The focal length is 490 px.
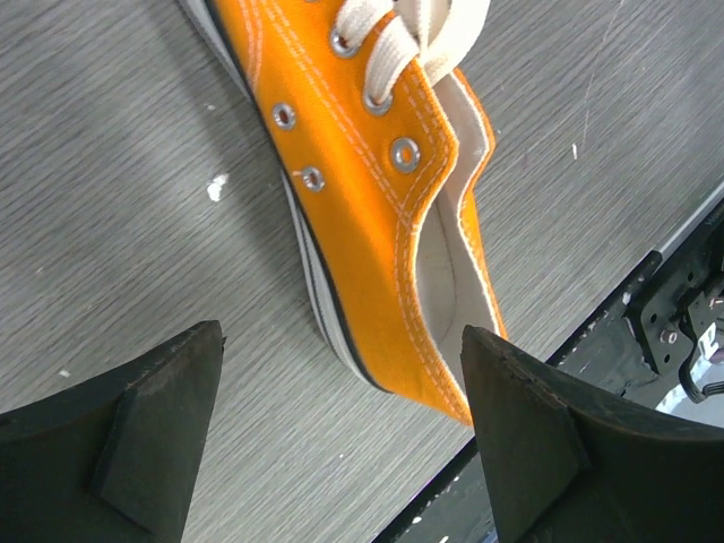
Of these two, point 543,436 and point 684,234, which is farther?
point 684,234

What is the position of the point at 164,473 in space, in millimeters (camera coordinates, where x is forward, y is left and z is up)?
(102, 42, -43)

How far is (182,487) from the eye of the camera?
0.372 ft

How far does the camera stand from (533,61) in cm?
23.0

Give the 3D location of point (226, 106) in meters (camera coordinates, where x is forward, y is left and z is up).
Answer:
(0.169, 0.047, 0.058)

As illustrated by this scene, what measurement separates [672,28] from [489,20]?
0.131m

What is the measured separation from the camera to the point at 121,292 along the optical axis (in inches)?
6.57

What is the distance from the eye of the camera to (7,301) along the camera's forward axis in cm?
15.1

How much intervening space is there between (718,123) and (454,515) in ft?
0.961

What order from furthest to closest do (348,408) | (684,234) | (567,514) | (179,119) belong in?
(684,234)
(348,408)
(179,119)
(567,514)

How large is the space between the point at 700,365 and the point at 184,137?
1.289 feet

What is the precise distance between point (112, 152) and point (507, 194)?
0.175 m

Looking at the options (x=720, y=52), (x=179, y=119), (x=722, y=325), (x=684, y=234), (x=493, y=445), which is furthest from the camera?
(x=722, y=325)

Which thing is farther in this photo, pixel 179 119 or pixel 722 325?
pixel 722 325

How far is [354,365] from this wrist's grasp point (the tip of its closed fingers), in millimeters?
47

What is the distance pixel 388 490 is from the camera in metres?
0.252

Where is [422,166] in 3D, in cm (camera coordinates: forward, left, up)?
(13.1, -1.6, 2.8)

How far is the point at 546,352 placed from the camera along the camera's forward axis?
11.27 inches

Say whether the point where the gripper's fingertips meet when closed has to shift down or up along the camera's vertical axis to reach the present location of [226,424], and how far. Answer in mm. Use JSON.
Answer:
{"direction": "down", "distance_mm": 44}

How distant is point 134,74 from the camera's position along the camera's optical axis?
0.504ft

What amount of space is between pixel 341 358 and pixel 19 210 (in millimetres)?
122

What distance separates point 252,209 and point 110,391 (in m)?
0.104

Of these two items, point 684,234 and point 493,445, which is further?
point 684,234

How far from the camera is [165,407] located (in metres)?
0.102

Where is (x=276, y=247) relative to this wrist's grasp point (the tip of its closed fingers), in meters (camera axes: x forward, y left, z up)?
(0.042, 0.026, 0.028)

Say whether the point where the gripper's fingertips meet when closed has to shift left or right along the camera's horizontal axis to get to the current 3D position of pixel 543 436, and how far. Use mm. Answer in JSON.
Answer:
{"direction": "right", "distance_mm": 40}

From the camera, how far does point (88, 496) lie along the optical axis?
0.072 meters
